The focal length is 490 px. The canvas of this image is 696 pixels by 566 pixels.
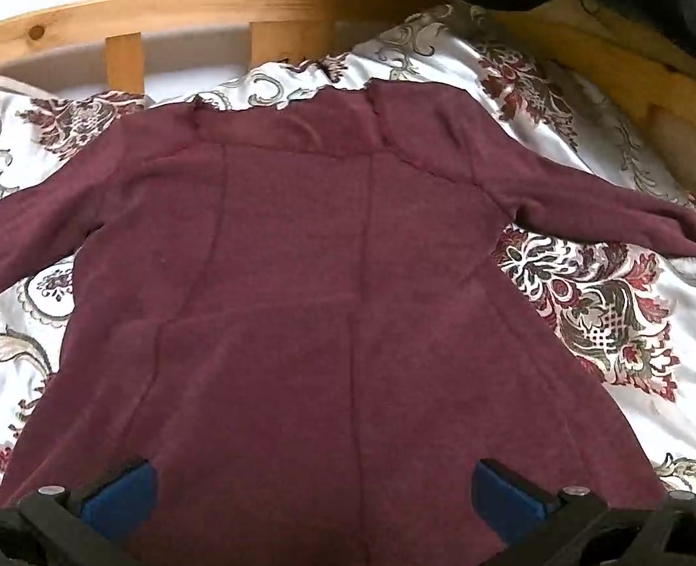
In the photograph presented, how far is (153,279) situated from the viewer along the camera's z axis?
32.1cm

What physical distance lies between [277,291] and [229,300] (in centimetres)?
3.4

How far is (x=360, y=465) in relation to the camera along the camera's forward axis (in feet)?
0.763

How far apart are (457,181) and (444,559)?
328mm

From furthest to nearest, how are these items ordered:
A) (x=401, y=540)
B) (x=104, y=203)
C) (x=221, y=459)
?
(x=104, y=203) > (x=221, y=459) > (x=401, y=540)

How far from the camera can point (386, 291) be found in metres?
0.333

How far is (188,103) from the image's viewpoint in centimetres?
48.3

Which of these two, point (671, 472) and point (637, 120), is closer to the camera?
point (671, 472)

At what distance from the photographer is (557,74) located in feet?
1.813

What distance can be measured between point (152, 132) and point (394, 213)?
0.818ft

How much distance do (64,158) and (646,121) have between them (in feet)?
2.209

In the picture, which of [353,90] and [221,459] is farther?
[353,90]

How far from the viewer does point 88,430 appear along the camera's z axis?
216 mm

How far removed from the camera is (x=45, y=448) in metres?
0.207

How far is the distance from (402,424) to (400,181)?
0.248 metres

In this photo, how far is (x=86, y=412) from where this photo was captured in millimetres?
227

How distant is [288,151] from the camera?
1.444ft

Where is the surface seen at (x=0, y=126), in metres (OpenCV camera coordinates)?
(-0.376, -0.188, 0.420)

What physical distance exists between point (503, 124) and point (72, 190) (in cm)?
42.7

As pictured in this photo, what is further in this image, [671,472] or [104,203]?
[104,203]

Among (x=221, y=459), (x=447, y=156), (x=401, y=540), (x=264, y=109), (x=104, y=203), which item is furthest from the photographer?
(x=264, y=109)

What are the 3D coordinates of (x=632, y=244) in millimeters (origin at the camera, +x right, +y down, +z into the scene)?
(237, -39, 357)

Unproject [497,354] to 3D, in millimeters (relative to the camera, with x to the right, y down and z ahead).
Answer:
(94, 43, 292)
